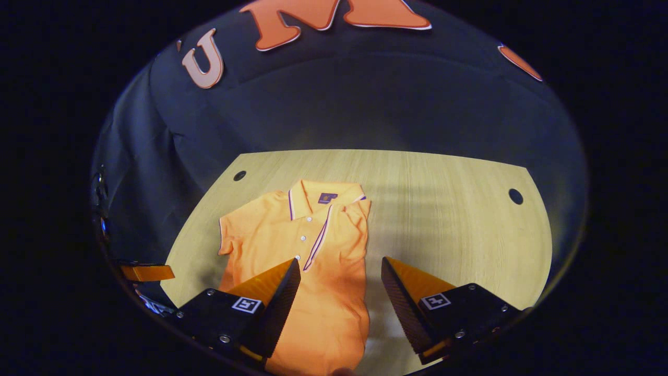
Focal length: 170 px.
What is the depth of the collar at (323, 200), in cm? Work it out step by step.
Real span ~ 14.1 cm
Opposite edges: (288, 199), (352, 202)
Apparent span = sqrt((352 - 288)**2 + (202 - 199)**2) = 64 px
Distance = focal length * real span / apparent span = 170 * 14.1 / 64 = 37.5 cm
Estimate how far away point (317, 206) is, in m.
0.355
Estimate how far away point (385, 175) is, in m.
0.368
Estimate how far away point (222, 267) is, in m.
0.267
